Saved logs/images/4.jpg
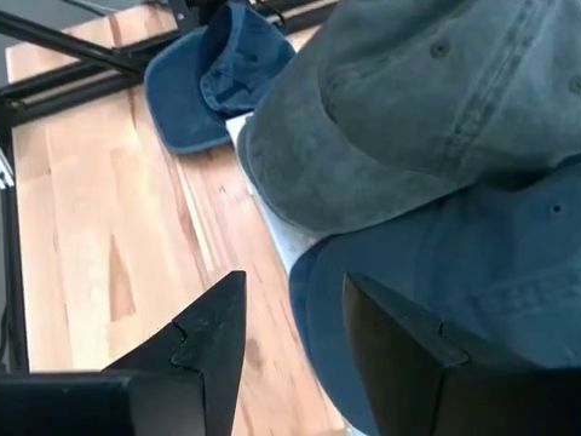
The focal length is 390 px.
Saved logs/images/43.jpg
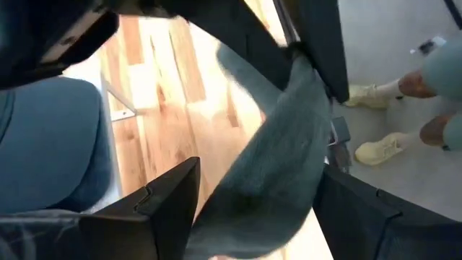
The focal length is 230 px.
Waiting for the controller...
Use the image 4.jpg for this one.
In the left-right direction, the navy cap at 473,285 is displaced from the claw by 10 cm to the right.
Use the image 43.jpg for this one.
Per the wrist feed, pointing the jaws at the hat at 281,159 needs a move up.
